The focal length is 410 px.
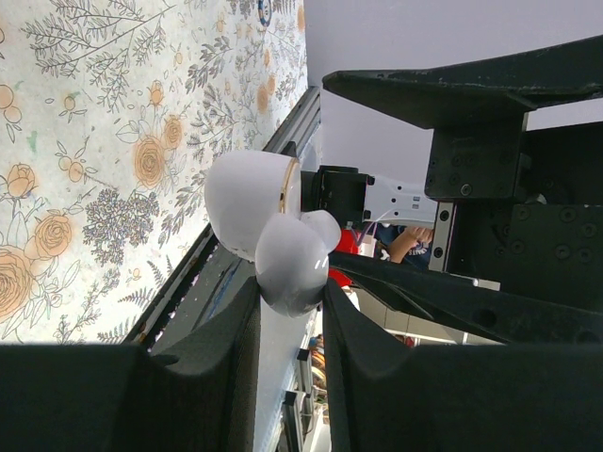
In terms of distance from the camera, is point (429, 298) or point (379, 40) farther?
point (379, 40)

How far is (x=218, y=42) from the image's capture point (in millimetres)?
415

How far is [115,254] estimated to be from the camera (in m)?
0.302

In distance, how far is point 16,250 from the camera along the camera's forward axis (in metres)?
0.223

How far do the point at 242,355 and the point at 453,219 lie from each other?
0.158m

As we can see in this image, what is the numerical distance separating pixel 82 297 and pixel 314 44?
2.220 ft

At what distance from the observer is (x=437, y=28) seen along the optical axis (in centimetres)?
71.8

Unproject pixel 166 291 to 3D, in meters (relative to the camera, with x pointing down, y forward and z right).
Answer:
(0.061, 0.378, -0.127)

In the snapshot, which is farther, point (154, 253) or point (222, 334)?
point (154, 253)

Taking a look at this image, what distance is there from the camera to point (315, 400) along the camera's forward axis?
1076 mm

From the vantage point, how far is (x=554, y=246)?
164 mm

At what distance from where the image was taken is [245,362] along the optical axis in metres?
0.091

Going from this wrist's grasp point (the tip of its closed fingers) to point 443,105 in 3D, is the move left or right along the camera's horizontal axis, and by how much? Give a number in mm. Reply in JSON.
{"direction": "right", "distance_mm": 66}

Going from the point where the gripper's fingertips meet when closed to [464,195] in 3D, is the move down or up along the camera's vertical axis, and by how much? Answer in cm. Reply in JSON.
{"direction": "up", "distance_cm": 3.5}

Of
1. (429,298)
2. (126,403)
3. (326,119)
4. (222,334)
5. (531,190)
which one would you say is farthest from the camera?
(326,119)

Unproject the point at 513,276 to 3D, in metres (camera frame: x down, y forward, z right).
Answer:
(0.022, 0.174, 0.092)

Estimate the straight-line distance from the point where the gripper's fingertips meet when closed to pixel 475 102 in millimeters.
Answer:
107

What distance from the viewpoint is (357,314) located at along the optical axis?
0.106 meters

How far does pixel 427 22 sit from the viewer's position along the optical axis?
715mm

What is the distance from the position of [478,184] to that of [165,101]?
26.2 cm

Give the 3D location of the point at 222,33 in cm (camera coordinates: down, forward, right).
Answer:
(-20.1, 42.2, -8.2)

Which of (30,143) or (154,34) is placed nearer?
(30,143)

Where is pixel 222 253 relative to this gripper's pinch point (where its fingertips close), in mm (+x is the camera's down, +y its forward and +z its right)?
(13, 335, -91)

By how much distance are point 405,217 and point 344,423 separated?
19.11 inches

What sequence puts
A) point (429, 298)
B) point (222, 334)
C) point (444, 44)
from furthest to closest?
point (444, 44), point (429, 298), point (222, 334)

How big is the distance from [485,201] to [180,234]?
28.1cm
